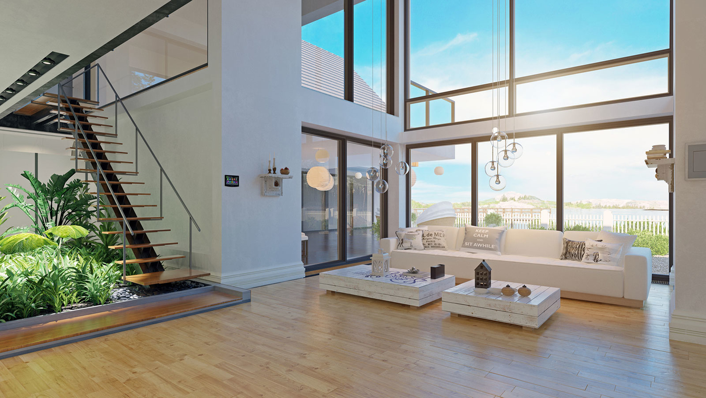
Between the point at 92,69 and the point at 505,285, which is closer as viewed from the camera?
the point at 505,285

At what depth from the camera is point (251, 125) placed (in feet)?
18.2

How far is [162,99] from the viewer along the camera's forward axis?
6113mm

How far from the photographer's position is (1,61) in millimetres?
3031

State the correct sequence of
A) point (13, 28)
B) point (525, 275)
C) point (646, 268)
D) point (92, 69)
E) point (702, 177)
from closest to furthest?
point (13, 28), point (702, 177), point (646, 268), point (525, 275), point (92, 69)

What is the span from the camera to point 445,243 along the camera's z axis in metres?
6.39

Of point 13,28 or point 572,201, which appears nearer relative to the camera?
point 13,28

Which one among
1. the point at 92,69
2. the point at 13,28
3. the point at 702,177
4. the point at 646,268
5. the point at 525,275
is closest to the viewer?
the point at 13,28

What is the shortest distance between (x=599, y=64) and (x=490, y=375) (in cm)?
557

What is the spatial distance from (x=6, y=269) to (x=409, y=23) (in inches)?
311

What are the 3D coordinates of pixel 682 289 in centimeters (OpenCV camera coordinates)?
(282, 77, 337)

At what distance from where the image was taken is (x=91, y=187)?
728 centimetres

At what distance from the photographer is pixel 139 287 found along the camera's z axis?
16.7 ft

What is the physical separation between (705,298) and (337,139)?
5580 millimetres

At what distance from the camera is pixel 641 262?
4316mm

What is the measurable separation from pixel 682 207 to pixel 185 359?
4.29 metres

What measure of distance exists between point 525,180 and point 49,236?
25.3 ft

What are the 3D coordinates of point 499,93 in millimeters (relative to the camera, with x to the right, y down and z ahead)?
(2647, -1904, 7098)

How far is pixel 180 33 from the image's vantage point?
5887 mm

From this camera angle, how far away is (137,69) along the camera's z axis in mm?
6516

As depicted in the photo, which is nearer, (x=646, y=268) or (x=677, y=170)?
(x=677, y=170)

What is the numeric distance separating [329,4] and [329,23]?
0.42 m

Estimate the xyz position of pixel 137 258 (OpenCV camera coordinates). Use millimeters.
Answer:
(-2883, 797, 5281)
